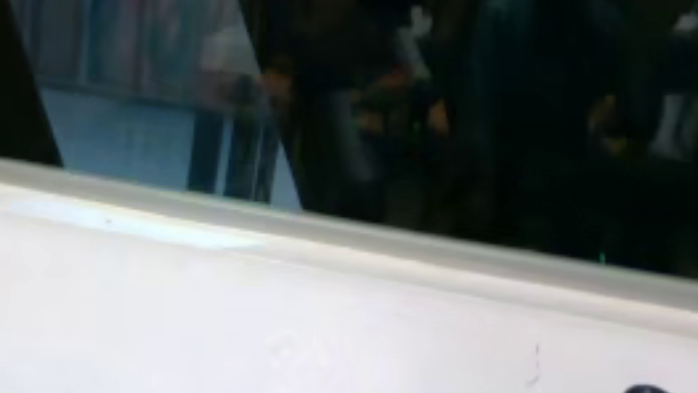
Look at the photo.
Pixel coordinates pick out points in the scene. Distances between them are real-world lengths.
distance between the point at 370,59 and the point at 516,112	116mm.
the point at 516,112 depth estimate	682mm.
the point at 412,41 to the point at 94,91 straight line	262mm.
